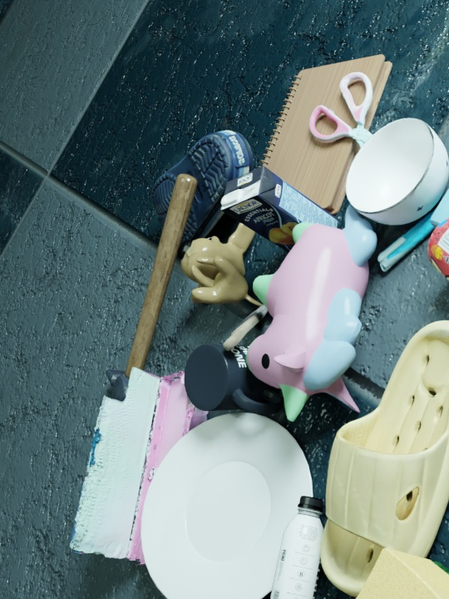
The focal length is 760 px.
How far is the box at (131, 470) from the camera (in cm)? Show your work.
Edges: (163, 376), (117, 559)
Actual span ≈ 21.8 cm
Span in the image = √((163 - 117)² + (559 - 376)²) = 189 px
Distance = focal length × actual span / span in the image = 760 × 21.8 / 189 = 87.7 cm
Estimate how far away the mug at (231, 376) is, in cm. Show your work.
Edges: (186, 394), (281, 395)
Actual span ≈ 10.3 cm
Span in the image = √((281 - 186)² + (395 - 394)²) = 95 px
Distance = focal length × actual span / span in the image = 760 × 10.3 / 95 = 82.4 cm
